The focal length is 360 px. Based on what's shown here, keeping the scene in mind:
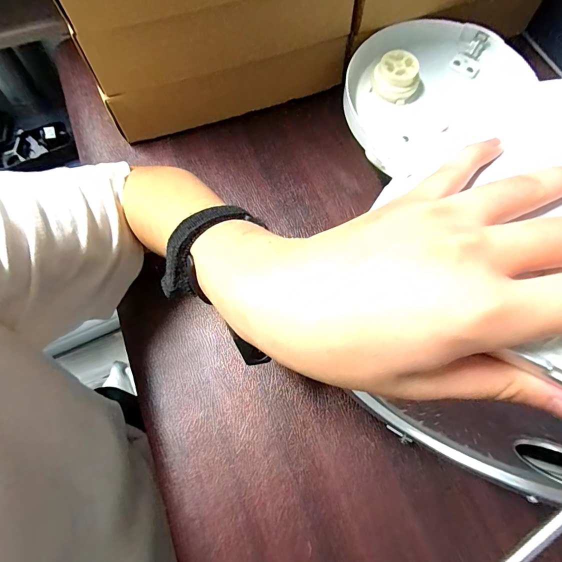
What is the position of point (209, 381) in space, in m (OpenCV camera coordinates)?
(-0.064, 0.091, 0.328)

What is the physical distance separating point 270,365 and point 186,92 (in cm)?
30.3

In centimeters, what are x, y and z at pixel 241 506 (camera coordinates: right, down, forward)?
(-3.2, 18.2, 29.2)

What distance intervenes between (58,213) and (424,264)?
23.5 cm

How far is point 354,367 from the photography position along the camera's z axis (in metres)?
0.135

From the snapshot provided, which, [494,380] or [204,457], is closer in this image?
[494,380]

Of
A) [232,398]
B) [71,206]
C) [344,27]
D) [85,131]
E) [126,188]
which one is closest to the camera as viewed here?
[71,206]

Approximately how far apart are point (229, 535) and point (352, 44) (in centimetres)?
50.1

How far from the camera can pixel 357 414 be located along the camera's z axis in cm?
31.8

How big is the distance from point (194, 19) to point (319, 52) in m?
0.146

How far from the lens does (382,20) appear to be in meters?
0.408

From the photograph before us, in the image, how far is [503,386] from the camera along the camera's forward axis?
13.4 cm

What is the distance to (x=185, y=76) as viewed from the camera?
0.373 metres

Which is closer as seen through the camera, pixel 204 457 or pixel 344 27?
pixel 204 457

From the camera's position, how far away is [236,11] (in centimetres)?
34.0

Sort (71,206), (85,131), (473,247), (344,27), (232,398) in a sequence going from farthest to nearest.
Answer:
(85,131), (344,27), (232,398), (71,206), (473,247)

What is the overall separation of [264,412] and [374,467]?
10.2 centimetres

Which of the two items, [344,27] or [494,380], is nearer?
[494,380]

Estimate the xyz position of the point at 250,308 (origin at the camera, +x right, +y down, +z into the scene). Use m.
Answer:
(-0.013, 0.012, 0.158)

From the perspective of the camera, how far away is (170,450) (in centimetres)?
30.7

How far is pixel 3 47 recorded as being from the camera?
0.484 m

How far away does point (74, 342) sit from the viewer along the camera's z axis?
0.456 m
